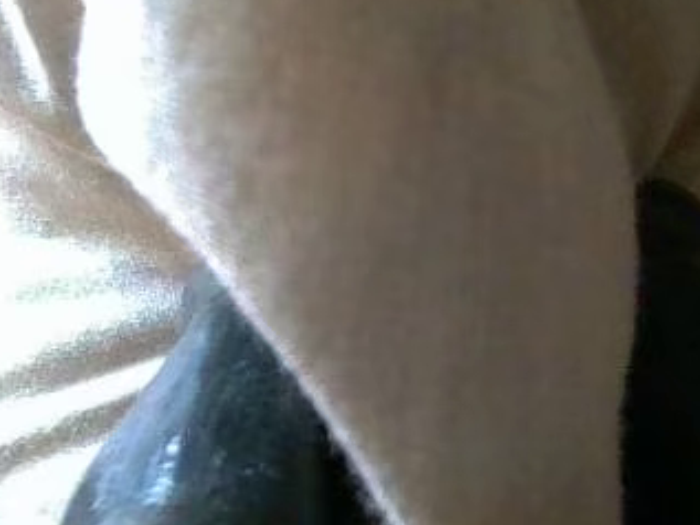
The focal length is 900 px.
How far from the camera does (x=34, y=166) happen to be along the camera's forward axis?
3.91 inches

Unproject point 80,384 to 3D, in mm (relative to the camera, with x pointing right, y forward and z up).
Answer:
(-30, 103, -14)

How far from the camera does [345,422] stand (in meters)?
0.056

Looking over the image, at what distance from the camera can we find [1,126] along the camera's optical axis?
9.9 cm

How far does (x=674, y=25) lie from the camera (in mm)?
77

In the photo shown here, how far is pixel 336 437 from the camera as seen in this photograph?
0.061 metres

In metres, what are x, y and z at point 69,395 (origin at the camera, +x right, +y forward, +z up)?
(-0.032, 0.104, -0.016)

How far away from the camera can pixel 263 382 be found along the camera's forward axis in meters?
0.062

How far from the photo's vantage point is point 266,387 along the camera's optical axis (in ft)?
0.202

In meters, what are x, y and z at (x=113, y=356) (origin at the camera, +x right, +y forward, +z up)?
(-0.026, 0.100, -0.011)

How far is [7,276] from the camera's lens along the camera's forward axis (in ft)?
0.354

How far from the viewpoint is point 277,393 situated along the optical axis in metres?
0.061
